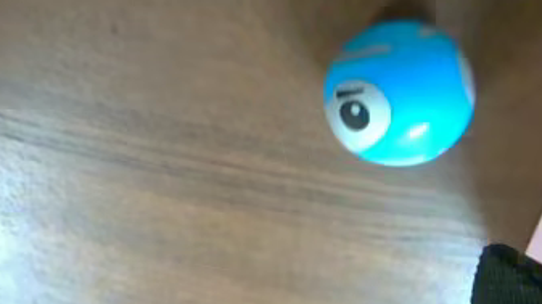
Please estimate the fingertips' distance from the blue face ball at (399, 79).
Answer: 0.123 m
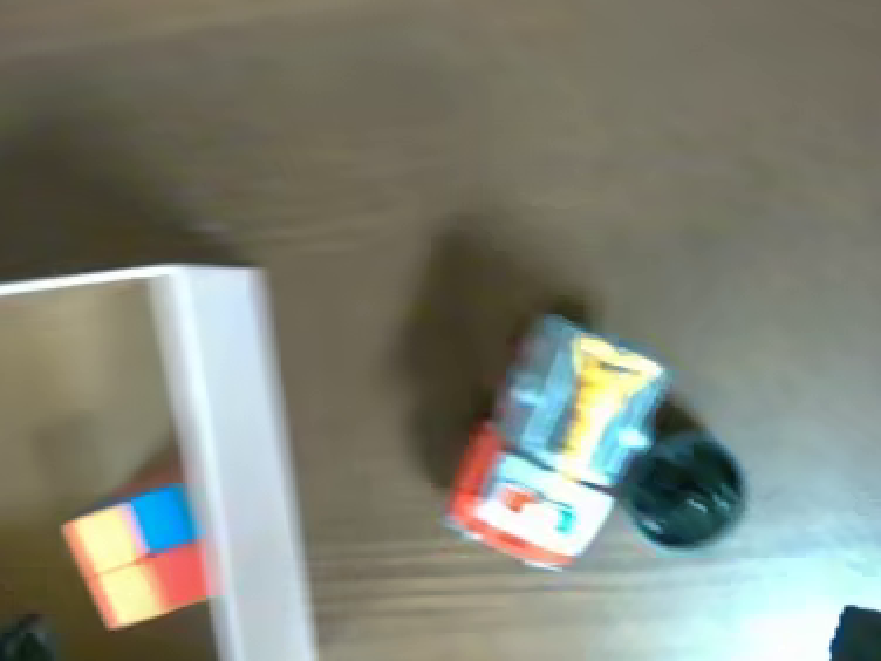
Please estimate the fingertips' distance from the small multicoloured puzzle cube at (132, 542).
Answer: 0.243 m
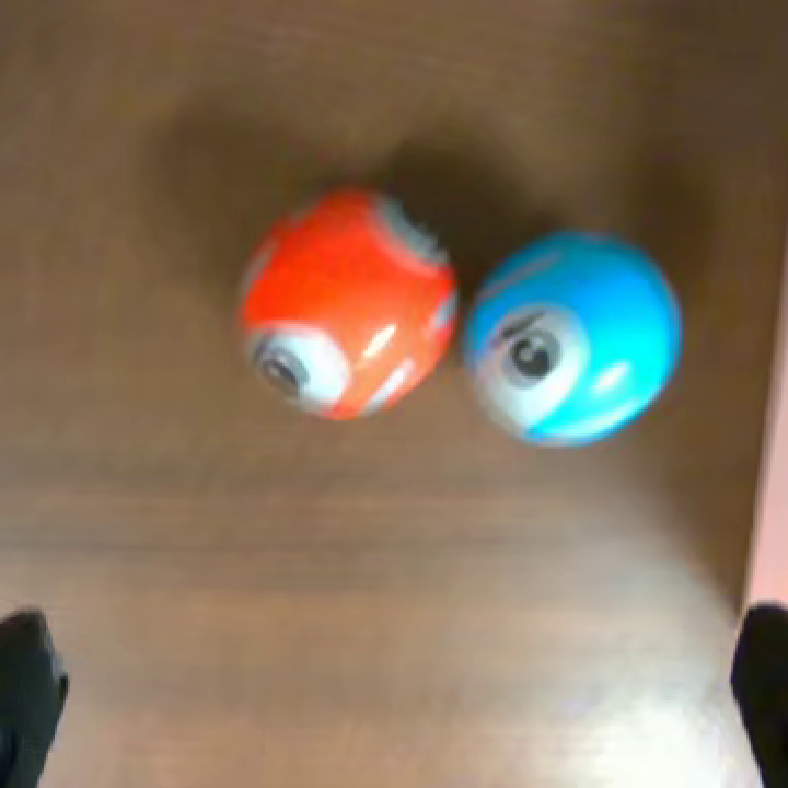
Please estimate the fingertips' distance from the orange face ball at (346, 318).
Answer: 0.099 m
